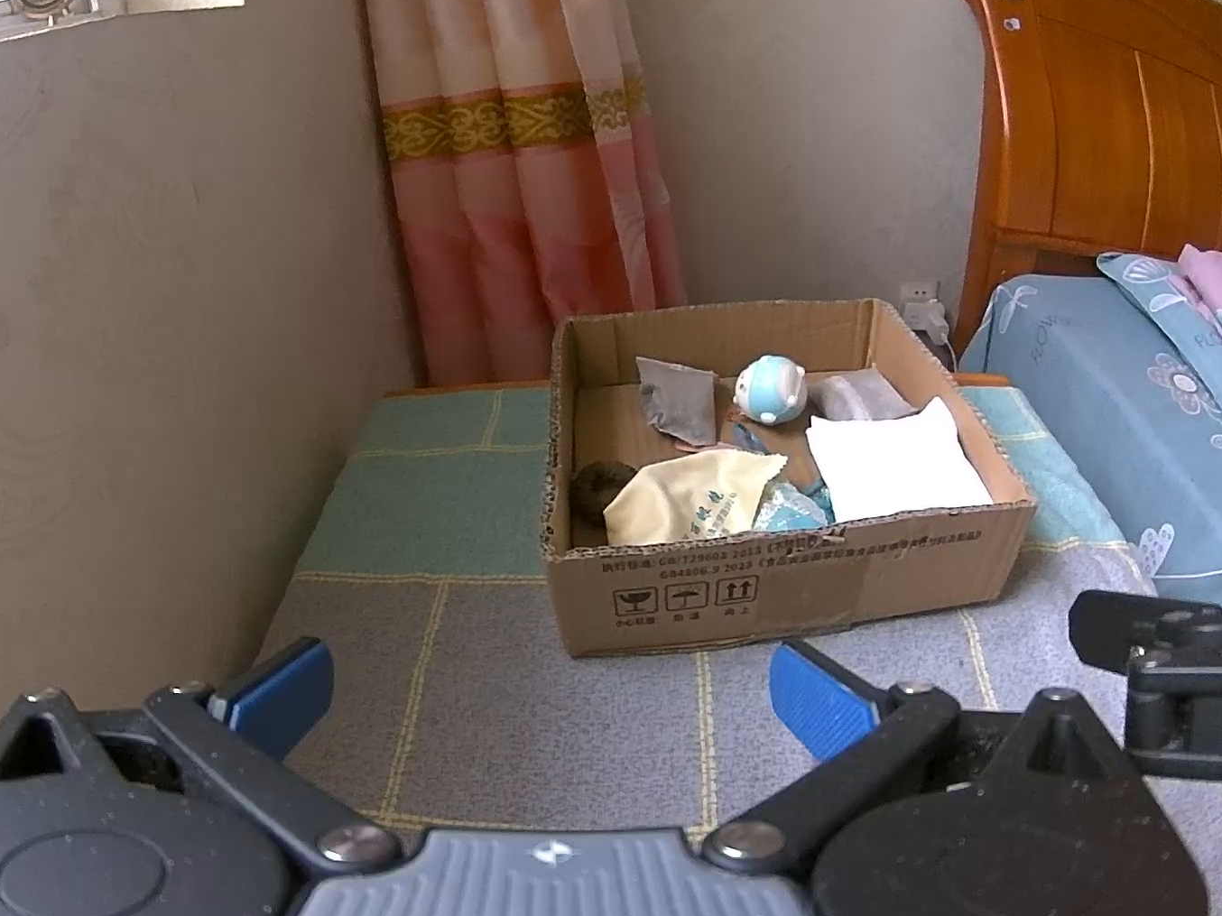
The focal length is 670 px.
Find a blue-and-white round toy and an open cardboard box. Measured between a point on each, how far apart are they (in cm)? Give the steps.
Blue-and-white round toy: pixel (771, 390), depth: about 42.6 cm
Open cardboard box: pixel (786, 592), depth: about 31.2 cm
Offset across the image: about 11.9 cm
Depth offset = 42.6 - 31.2 = 11.4 cm
Distance = sqrt(offset across the image^2 + depth offset^2) = sqrt(11.9^2 + 11.4^2) = 16.5 cm
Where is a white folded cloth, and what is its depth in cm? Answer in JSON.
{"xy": [893, 462], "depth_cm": 38.4}
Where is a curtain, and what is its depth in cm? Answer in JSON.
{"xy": [523, 149], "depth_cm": 67.6}
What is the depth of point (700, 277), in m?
1.174
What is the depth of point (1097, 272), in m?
0.880
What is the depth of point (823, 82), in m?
0.930
